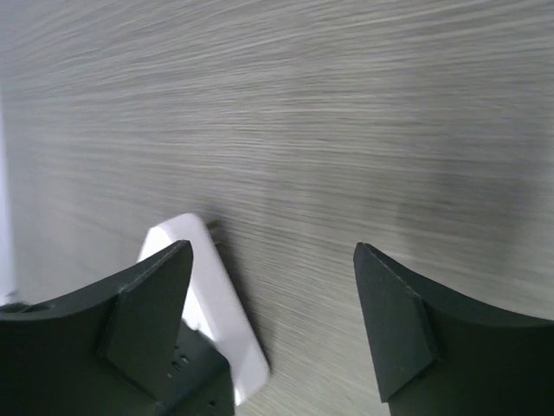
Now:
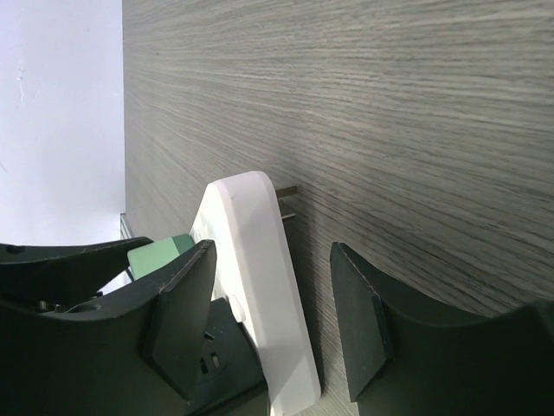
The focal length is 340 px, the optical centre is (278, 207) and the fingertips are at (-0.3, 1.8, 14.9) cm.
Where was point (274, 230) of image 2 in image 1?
[209, 252]
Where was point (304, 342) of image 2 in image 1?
[248, 333]
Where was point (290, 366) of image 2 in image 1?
[243, 352]
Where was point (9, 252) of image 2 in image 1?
out of view
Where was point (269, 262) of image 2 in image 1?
[210, 276]
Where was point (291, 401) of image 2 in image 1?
[249, 380]
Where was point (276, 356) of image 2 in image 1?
[231, 345]
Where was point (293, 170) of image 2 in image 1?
[212, 210]
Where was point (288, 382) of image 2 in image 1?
[244, 365]
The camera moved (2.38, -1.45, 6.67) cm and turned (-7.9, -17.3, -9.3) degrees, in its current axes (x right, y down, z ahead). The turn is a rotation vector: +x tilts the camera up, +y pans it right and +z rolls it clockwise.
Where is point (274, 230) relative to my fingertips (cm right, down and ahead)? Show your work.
Match in image 1: (209, 252)
Lens distortion: small
Without the rotation = (209, 252) rotated by (7.9, 17.3, 9.3) degrees = (310, 201)
Shift in x = 310 - 274 = 36 px
Pixels from centre = 310 - 278 = 32 px
Depth = (focal length · move right - pixels from centre · move ahead) / shift = (340 · 2.38 - 32 · 6.67) / 36 = (809.2 - 213.44) / 36 = 595.76 / 36 = 16.5 cm
Right of the camera = (x - centre x) · depth / focal length = (274 - 278) · 16.5 / 340 = -0.2 cm
Down from the camera = (y - centre y) · depth / focal length = (230 - 207) · 16.5 / 340 = 1.1 cm
Offset = (right, down, depth) - fingertips = (-0.2, 1.1, 16.5) - (-0.3, 1.8, 14.9) = (0.1, -0.7, 1.6) cm
Between the fingers? no
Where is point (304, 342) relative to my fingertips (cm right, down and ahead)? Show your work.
Match in image 1: (248, 333)
Lens distortion: small
Without the rotation = (248, 333) rotated by (7.9, 17.3, 9.3) degrees = (335, 285)
Shift in y = 285 - 342 = -57 px
Pixels from centre = 285 - 207 = 78 px
Depth = (focal length · move down - pixels from centre · move ahead) / shift = (340 · (-1.45) - 78 · 6.67) / (-57) = (-493 - 520.26) / (-57) = -1013.26 / (-57) = 17.8 cm
Right of the camera = (x - centre x) · depth / focal length = (304 - 278) · 17.8 / 340 = 1.4 cm
Down from the camera = (y - centre y) · depth / focal length = (342 - 207) · 17.8 / 340 = 7.1 cm
Offset = (right, down, depth) - fingertips = (1.4, 7.1, 17.8) - (-0.3, 1.8, 14.9) = (1.7, 5.3, 2.9) cm
Between the fingers? no
